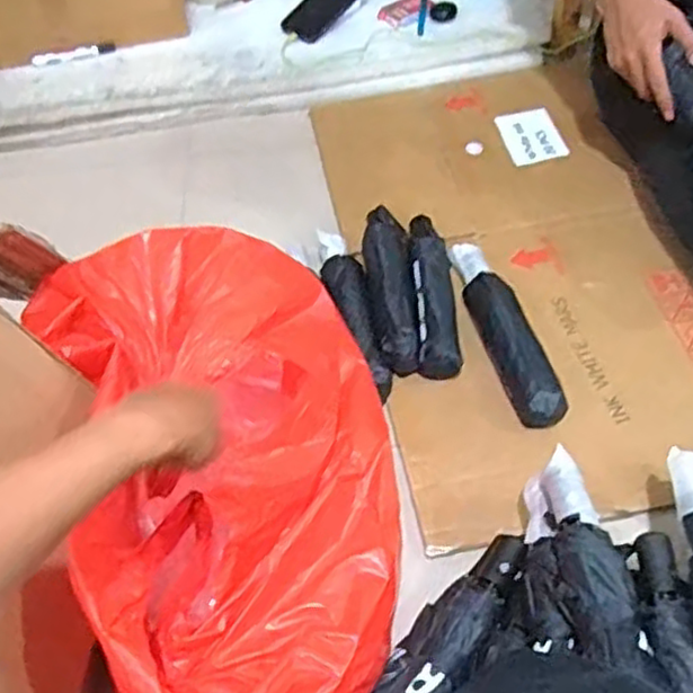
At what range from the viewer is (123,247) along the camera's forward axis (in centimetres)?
78.1

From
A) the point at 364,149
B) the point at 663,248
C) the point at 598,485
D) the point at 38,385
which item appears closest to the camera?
the point at 38,385

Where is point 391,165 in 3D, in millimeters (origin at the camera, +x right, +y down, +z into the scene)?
(69, -276, 1212)

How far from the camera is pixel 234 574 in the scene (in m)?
0.648

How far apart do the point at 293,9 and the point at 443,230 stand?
23.08 inches

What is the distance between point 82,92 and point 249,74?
0.284 meters

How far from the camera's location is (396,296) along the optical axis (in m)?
1.009

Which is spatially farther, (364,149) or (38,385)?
(364,149)

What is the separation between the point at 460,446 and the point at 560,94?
0.674 metres

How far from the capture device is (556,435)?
92.6 centimetres

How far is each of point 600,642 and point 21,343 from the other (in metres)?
0.558

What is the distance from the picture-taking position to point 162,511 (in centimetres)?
76.3

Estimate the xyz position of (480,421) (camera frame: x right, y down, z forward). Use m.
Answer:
(0.164, 0.093, 0.948)

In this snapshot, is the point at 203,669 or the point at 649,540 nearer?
the point at 203,669

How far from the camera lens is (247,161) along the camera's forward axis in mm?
1245

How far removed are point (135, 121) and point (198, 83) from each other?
0.123 metres

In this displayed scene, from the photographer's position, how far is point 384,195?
116.7 cm

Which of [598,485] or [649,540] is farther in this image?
[598,485]

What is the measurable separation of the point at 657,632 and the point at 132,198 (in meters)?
1.013

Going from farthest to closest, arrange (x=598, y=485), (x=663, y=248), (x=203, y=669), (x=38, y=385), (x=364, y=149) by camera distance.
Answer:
(x=364, y=149), (x=663, y=248), (x=598, y=485), (x=38, y=385), (x=203, y=669)

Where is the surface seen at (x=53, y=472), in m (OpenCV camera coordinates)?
(-0.172, 0.075, 0.451)

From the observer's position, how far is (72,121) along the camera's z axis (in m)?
1.322

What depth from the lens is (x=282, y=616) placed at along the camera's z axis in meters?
0.661
